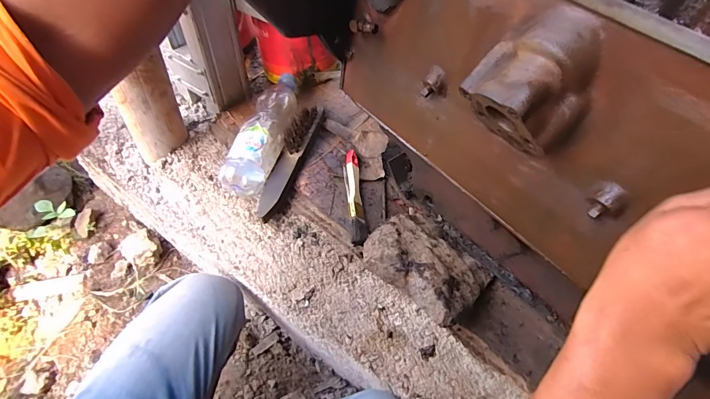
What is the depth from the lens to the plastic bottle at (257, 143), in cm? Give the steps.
Edges: (294, 76), (233, 192)
True size across the view ≈ 21.3 cm
Apparent size = √((294 − 233)² + (192 − 76)²) = 131 px
Focal length ≈ 370 px
Depth = focal length × true size / apparent size = 370 × 21.3 / 131 = 60.2 cm
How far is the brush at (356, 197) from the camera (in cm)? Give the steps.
Edges: (350, 149), (361, 244)
True size across the view ≈ 14.5 cm
Apparent size = √((361 − 350)² + (244 − 149)²) = 96 px
Depth = focal length × true size / apparent size = 370 × 14.5 / 96 = 55.9 cm
